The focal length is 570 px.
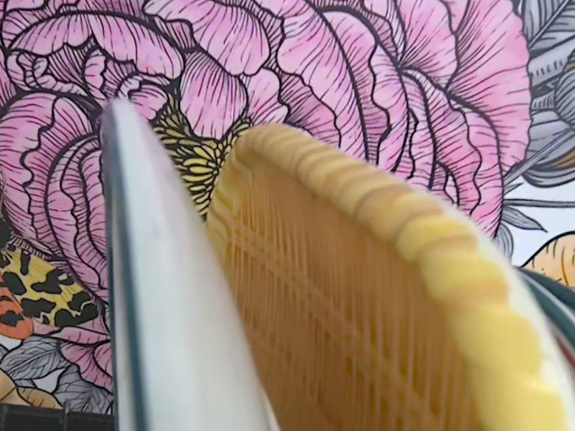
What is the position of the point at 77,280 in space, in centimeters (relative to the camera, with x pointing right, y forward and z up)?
(-14.1, 38.4, -4.3)

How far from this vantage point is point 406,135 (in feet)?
1.156

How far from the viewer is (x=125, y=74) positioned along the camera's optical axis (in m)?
0.341

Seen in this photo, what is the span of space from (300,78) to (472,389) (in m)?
0.288

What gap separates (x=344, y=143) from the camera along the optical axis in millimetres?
354

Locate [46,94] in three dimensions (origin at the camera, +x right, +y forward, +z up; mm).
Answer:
(-136, 345, 59)

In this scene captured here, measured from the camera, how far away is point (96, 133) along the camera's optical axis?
1.155 ft

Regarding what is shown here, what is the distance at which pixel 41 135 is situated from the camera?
0.353m

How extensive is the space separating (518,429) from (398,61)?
0.296 meters

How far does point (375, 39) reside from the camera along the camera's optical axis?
33.5 centimetres

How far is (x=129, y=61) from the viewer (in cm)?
33.9

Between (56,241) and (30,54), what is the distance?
0.340 feet

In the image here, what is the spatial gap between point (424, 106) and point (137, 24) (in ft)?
0.537

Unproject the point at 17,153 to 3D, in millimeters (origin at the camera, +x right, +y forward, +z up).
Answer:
(-160, 356, 30)

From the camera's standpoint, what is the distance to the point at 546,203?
36.5cm

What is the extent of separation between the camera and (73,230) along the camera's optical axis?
0.373 metres

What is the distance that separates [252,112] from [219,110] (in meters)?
0.019
